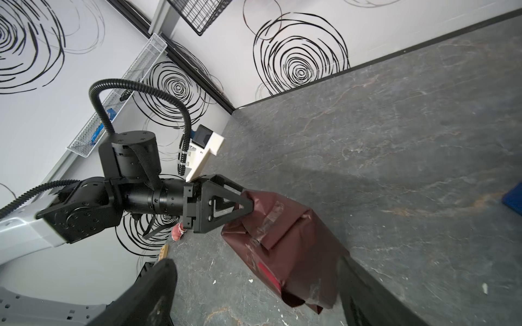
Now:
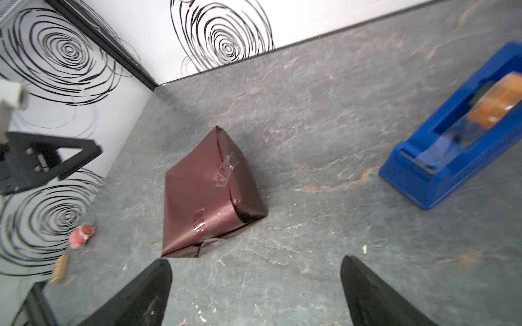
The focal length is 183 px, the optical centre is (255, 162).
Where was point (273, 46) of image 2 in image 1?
[349, 66]
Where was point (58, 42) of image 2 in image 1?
[172, 83]
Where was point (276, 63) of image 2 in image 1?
[353, 82]
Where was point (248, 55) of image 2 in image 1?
[321, 76]
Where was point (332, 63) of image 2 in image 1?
[424, 77]
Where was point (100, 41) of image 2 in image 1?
[197, 79]
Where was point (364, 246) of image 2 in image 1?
[485, 285]
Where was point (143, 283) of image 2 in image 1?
on the gripper
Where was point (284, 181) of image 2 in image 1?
[369, 200]
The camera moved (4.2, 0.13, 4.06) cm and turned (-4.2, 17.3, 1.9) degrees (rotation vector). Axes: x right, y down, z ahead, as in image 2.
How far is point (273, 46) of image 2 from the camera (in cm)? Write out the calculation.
Same point in image 1: (349, 66)
Lens distortion: small, but non-square pixels can throw off triangulation
Depth ≈ 50.3 cm
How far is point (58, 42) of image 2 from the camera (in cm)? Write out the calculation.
Same point in image 1: (172, 83)
Lens distortion: small, but non-square pixels can throw off triangulation
Depth ≈ 57.0 cm
